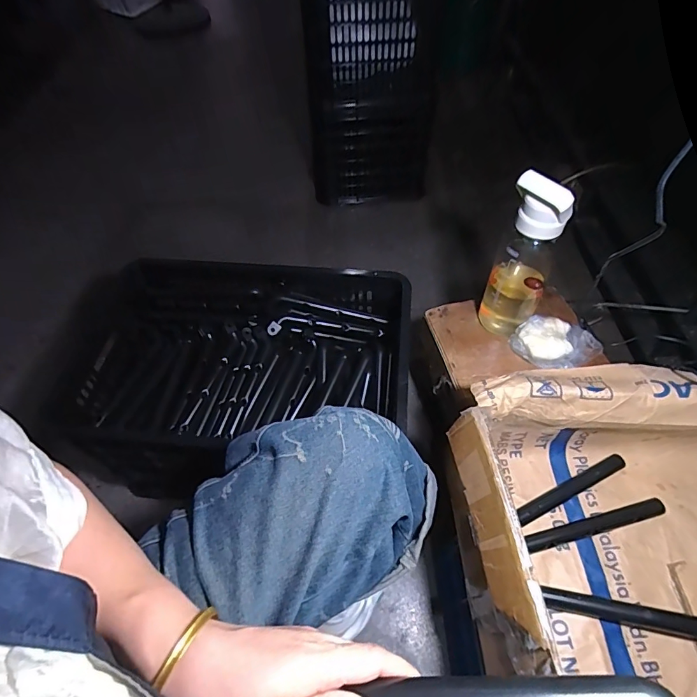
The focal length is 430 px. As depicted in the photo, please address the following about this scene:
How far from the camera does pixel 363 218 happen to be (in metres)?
1.402

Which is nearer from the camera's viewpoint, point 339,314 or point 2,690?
point 2,690

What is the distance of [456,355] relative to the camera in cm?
73.7

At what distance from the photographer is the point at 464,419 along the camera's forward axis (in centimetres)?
54.2

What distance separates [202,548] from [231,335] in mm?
416

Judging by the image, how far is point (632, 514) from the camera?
576 mm

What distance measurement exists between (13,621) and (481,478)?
1.476ft

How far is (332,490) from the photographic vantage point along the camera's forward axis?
1.350 ft

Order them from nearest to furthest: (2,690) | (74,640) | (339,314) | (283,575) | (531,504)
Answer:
(2,690) < (74,640) < (283,575) < (531,504) < (339,314)

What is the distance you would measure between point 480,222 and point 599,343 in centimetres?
77.5

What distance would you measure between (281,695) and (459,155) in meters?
1.350

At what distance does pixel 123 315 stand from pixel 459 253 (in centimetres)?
83.2

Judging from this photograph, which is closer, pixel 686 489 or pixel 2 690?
pixel 2 690

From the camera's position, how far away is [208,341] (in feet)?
2.552

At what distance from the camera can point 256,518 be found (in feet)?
1.360

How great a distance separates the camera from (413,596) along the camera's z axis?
739 mm

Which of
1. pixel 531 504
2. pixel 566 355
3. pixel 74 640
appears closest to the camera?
pixel 74 640

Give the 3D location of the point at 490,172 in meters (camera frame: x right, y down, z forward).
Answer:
(0.437, -0.540, 1.316)

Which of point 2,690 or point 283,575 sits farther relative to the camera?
point 283,575

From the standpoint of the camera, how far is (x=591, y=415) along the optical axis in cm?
55.9

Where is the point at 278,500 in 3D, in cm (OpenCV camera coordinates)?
(-6.7, 14.7, 41.4)

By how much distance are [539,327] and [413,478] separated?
34.9cm

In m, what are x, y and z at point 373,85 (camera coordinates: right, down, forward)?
(0.062, -0.668, 1.091)
